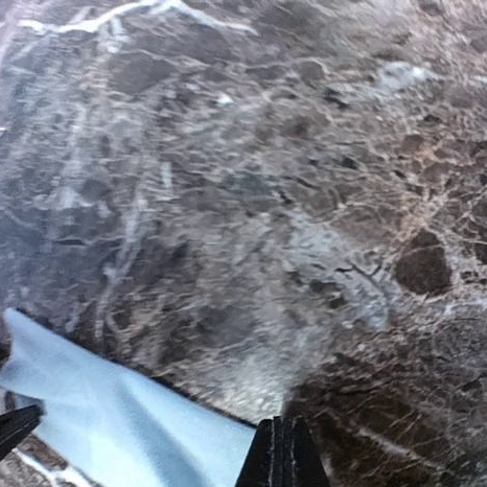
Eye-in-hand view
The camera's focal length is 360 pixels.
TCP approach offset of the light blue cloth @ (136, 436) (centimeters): 1.3
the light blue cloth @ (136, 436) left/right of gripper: left
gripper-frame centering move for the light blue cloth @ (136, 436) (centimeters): 5.5 to the left, then 2.6 down
